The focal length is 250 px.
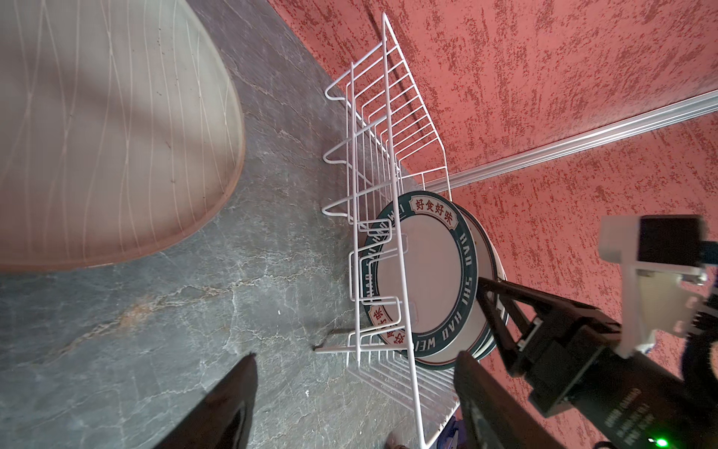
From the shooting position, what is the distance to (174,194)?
167 mm

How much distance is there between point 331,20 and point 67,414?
0.455 m

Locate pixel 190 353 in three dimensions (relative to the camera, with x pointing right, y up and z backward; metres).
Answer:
(-0.108, -0.080, -0.165)

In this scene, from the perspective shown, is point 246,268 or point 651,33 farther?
point 651,33

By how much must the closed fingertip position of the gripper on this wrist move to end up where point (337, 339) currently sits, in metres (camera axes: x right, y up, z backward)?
(-0.022, -0.079, -0.204)

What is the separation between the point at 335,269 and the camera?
325 mm

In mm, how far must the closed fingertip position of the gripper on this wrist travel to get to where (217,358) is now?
135

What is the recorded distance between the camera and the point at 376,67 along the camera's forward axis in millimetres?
441

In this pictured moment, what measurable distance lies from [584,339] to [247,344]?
0.236 meters

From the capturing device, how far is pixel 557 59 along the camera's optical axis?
45.3 centimetres

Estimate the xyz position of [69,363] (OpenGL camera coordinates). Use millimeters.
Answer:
(-137, -63, -120)

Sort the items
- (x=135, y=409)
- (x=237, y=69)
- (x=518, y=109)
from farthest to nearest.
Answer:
(x=518, y=109) → (x=237, y=69) → (x=135, y=409)

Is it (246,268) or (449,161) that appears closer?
(246,268)

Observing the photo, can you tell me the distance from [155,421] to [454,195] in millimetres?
868

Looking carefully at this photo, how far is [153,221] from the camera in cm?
15.2

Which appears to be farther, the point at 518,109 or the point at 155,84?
the point at 518,109

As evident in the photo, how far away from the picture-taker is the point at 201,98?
19.9cm

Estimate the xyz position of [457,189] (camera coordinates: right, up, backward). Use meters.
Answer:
(0.346, 0.104, -0.860)

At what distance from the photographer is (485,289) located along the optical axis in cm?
24.1

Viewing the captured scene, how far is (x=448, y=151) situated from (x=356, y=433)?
64.8cm

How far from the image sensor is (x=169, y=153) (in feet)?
0.567

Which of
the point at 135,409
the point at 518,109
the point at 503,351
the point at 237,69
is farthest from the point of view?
the point at 518,109

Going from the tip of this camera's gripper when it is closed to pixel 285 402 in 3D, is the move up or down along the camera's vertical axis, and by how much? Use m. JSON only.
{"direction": "down", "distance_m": 0.096}

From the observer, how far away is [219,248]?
0.651ft

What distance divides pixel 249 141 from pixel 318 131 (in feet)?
0.426

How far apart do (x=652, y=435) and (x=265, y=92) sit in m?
0.389

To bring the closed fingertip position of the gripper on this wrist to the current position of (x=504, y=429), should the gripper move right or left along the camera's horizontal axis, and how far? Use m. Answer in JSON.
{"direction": "right", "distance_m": 0.038}
